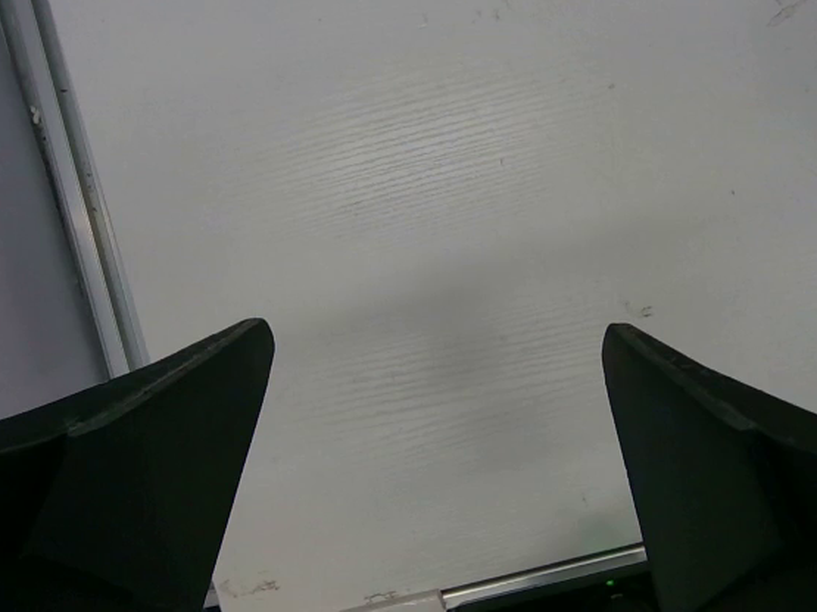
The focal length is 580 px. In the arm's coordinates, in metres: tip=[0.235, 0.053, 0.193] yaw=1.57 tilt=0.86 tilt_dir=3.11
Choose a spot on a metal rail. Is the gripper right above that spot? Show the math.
Metal rail: at (74, 200)
Going straight down, the gripper lands at: (438, 289)
Error right in the picture ≈ -0.210 m
Error up in the picture ≈ 0.050 m
Picture right, in the arm's axes = (cos(yaw), sin(yaw)) = (cos(1.57), sin(1.57)) = (0.001, 1.000)
Picture up, in the arm's axes = (-sin(yaw), cos(yaw)) = (-1.000, 0.001)
Move = error right × picture right + error up × picture up = -0.210 × (0.001, 1.000) + 0.050 × (-1.000, 0.001) = (-0.050, -0.210) m
New position = tip + move = (0.235, 0.053) + (-0.050, -0.210) = (0.185, -0.157) m
Distance to move = √((-0.050)² + (-0.210)²) = 0.216 m
Lined up (within 0.02 m)? 0.216 ≥ 0.02, so no
